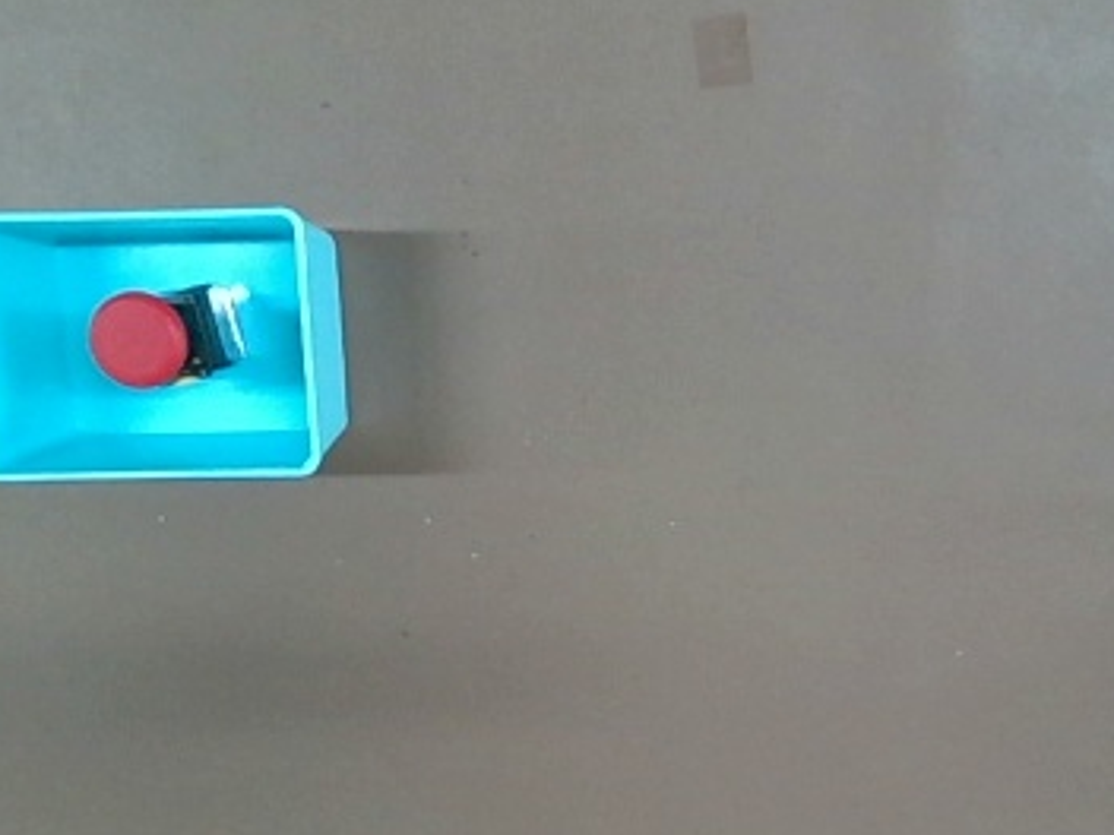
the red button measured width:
39 millimeters
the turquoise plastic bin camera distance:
530 millimeters
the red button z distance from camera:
483 millimeters
